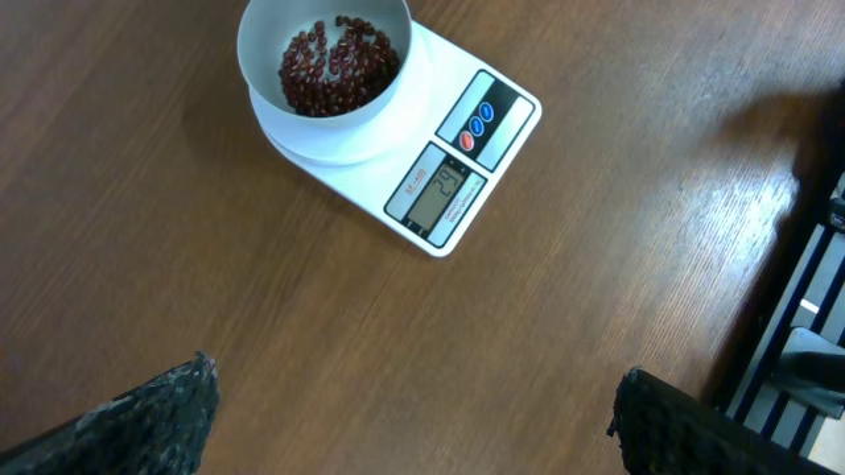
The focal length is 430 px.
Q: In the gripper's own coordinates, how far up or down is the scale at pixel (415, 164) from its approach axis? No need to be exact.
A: down by 1 in
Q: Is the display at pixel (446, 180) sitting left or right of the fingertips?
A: right
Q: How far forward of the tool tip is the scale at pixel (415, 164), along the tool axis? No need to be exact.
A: 10 in
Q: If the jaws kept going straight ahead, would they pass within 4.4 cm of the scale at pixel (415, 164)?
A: yes
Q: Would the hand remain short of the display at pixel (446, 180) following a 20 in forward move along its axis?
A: no
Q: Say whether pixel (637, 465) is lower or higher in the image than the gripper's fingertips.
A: lower
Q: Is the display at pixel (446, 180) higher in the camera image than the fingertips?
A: yes
